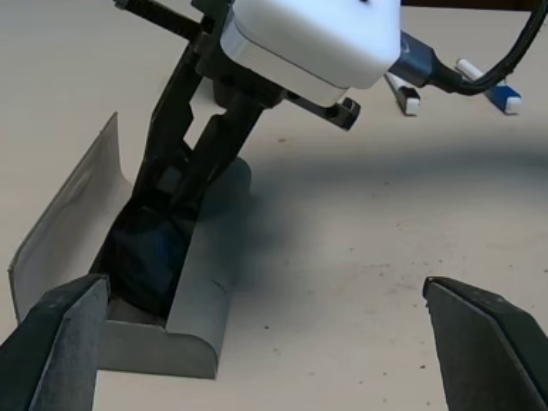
The spot at (229,125) has a depth from the camera of 25.0 centimeters.
Between the spot at (406,391) and the spot at (60,46), the one closer to the camera is the spot at (406,391).
The spot at (320,55) is at a depth of 15.7 centimeters.
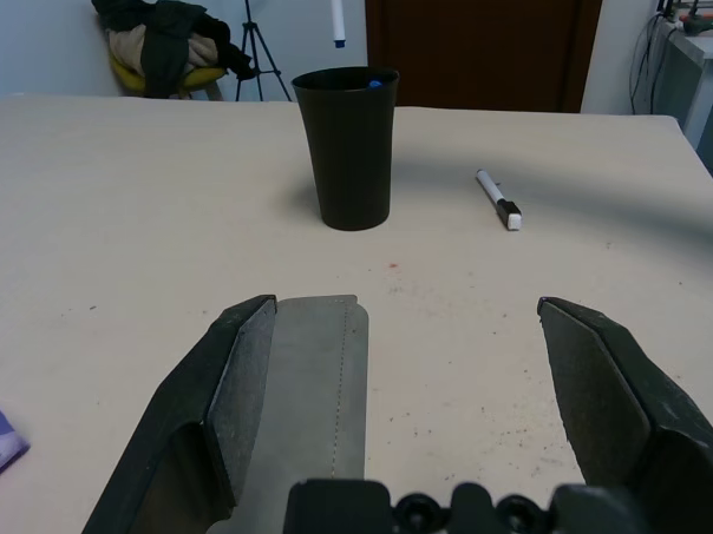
The case at (322,381) has a depth from the camera of 21.4 centimeters.
Between the spot at (664,473) and the spot at (488,179), the one closer to the camera is the spot at (664,473).
The spot at (37,455) is at a depth of 22.4 centimeters.
